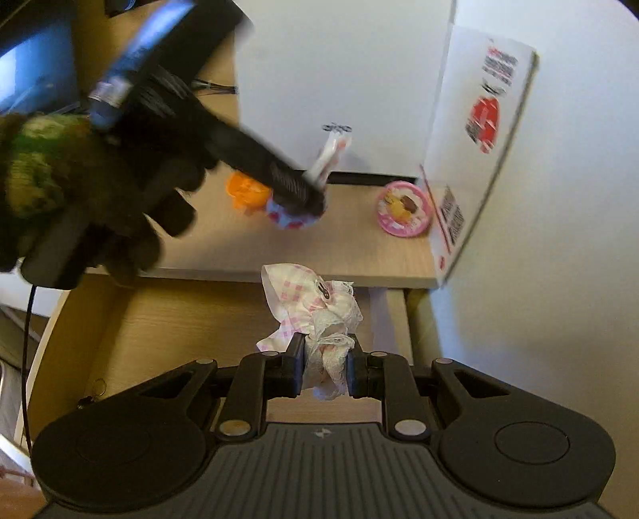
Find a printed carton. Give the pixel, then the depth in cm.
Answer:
[471,139], 20.3 cm

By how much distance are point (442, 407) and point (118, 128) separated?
0.174m

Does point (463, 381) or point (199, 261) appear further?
point (199, 261)

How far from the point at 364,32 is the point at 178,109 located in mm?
195

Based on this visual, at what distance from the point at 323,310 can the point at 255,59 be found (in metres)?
0.230

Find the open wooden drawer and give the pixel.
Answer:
(179, 319)

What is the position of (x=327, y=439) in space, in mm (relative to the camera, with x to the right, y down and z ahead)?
(4, 33, 55)

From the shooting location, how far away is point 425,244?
0.285m

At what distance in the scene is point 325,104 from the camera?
0.263 m

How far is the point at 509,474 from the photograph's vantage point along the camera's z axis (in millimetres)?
38

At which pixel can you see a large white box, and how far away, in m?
(340, 80), 0.244 m

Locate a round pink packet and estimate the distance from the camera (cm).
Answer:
(403, 213), 27.6 cm

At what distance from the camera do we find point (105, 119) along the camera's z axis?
0.357 feet

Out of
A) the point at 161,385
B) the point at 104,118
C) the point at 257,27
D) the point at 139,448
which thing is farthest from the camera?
the point at 257,27

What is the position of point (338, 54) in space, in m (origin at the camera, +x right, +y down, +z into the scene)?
(0.026, -0.198, 0.226)

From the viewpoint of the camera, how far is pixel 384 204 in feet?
0.935

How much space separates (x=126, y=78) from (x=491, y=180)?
0.232 metres

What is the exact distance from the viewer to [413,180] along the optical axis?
1.068ft

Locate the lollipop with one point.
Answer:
(295, 211)

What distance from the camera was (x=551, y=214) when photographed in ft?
0.440

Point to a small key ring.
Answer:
(96, 392)

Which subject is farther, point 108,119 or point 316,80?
point 316,80

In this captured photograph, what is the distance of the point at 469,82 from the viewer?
0.611 feet
